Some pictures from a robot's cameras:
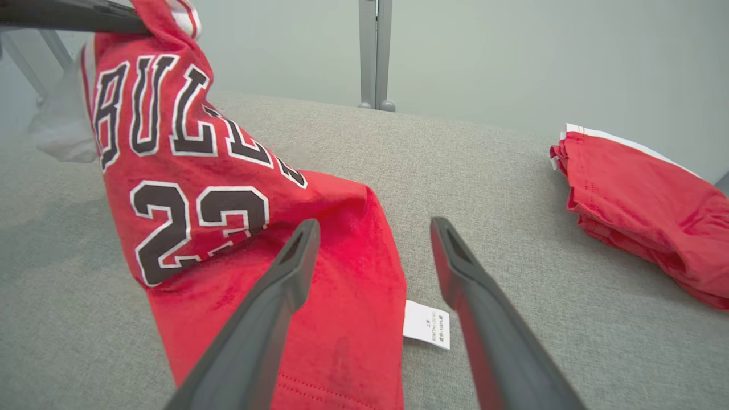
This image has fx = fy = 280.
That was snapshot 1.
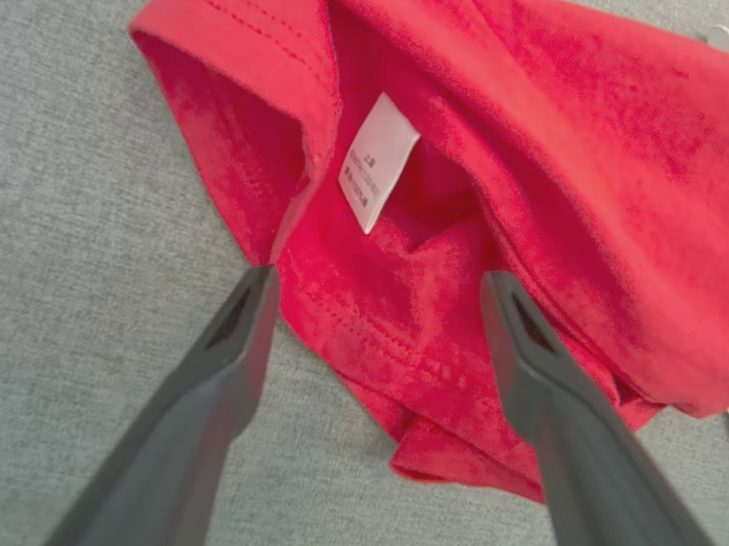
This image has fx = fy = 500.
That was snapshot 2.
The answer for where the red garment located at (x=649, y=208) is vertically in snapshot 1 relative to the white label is up.
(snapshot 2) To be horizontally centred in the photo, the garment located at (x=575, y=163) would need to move left.
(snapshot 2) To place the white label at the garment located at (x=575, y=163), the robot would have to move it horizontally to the right in the image.
